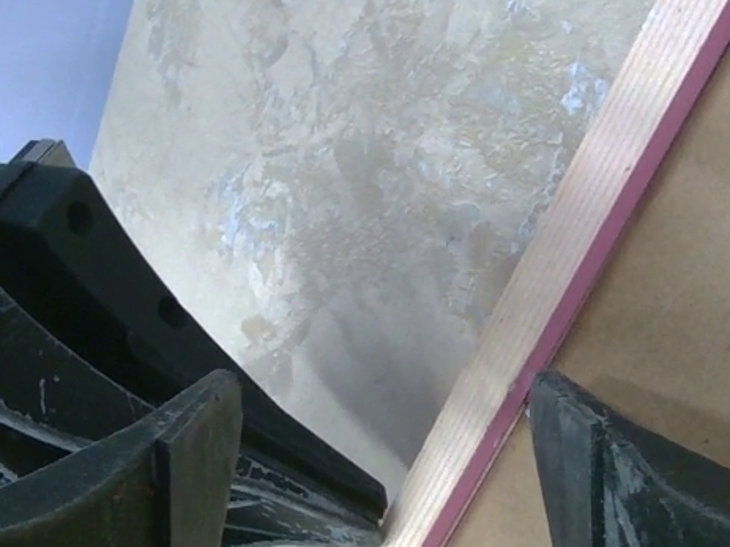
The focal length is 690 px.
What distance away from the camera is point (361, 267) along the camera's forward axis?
238 millimetres

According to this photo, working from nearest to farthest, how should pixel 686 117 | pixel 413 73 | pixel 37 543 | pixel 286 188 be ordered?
pixel 37 543
pixel 686 117
pixel 413 73
pixel 286 188

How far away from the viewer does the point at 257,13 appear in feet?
1.040

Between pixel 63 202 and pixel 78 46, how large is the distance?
400mm

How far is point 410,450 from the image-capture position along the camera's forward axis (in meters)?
0.209

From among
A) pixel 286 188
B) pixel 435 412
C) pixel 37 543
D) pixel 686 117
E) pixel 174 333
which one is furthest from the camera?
pixel 286 188

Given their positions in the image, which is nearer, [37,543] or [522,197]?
[37,543]

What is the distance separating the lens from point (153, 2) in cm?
42.5

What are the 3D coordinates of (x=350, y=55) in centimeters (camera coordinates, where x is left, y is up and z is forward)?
(0.5, 8.0, 25.6)

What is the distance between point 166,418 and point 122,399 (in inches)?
1.96

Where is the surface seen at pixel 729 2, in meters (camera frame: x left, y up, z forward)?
(-0.075, 0.056, 0.140)

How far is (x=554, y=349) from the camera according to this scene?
168mm

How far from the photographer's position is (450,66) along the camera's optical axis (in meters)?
0.213

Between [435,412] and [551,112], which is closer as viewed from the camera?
[551,112]

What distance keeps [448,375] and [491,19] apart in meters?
0.105

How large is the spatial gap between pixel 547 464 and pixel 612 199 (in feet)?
0.208

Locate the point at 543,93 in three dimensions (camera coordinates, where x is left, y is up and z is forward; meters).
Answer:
(-0.048, 0.048, 0.184)

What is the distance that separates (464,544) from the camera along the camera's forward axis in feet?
0.585

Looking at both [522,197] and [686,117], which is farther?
[522,197]

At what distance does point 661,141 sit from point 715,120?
0.45 inches

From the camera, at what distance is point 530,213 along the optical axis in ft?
0.600

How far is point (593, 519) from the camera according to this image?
10.0 cm
